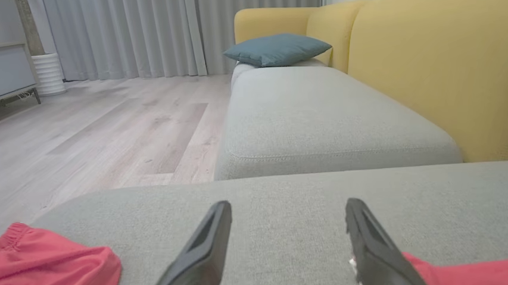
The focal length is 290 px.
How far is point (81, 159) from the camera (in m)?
1.411
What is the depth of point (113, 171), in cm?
130.1
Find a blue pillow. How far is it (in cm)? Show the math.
Location: (283, 49)
Opposite edges: (231, 58), (325, 42)
Size in pixels = √((325 - 231)² + (58 - 42)²) = 95 px
True size ≈ 56.6 cm
Depth = focal length · true size / size in pixels = 290 · 56.6 / 95 = 172.8 cm
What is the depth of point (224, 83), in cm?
305.5
